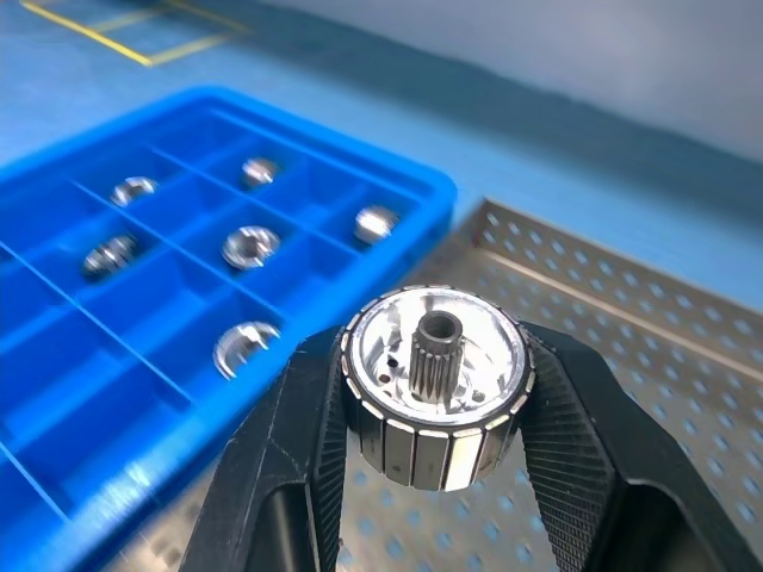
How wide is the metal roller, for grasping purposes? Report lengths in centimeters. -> 3.1 cm.
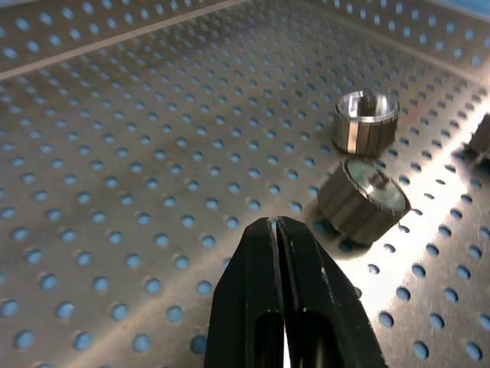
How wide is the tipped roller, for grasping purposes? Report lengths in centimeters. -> 3.6 cm.
